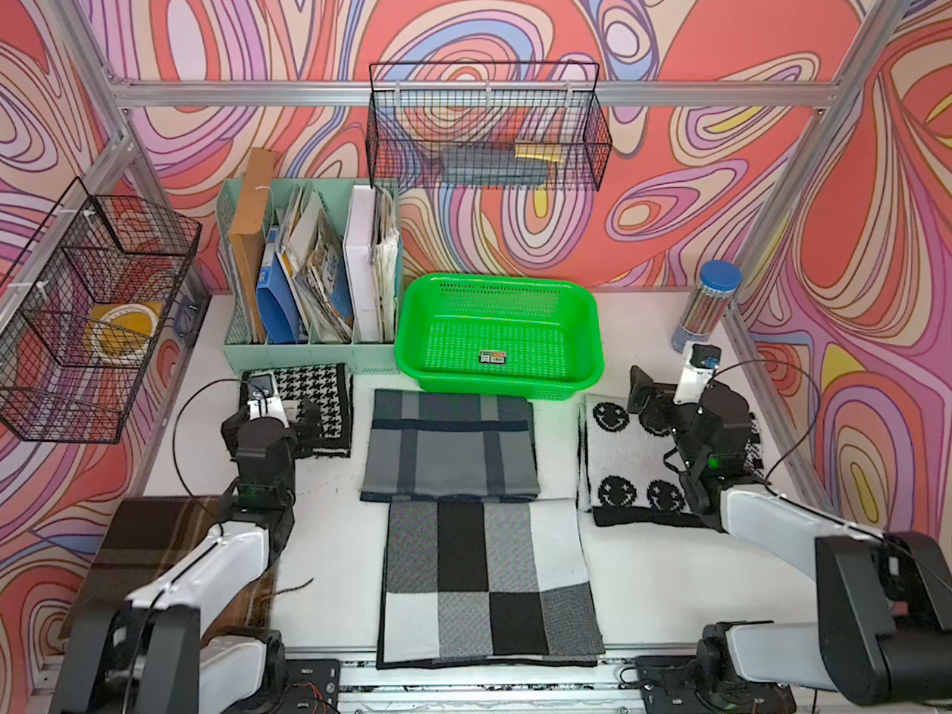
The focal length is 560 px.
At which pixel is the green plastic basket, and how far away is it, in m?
(467, 337), 1.143 m
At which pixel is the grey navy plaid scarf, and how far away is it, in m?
(441, 446), 0.966 m
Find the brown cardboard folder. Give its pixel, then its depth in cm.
(252, 227), 86.0 cm
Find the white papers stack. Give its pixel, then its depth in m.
(371, 235), 0.953 m
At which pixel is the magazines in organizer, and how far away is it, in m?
(315, 258), 0.982 m
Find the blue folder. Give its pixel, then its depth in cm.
(278, 318), 98.4 cm
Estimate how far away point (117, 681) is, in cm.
45.6
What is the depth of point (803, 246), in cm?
103.7
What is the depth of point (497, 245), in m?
1.182
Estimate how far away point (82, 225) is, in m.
0.813
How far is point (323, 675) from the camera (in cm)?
75.5
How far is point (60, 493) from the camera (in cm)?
81.7
